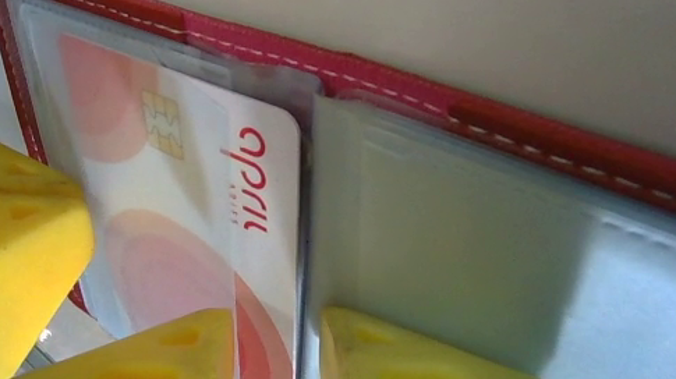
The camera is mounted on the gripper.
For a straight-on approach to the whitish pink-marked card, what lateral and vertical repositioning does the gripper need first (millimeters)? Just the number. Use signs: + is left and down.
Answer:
15, -27
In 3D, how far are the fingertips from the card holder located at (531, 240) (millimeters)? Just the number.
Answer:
48
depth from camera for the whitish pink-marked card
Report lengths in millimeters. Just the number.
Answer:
92
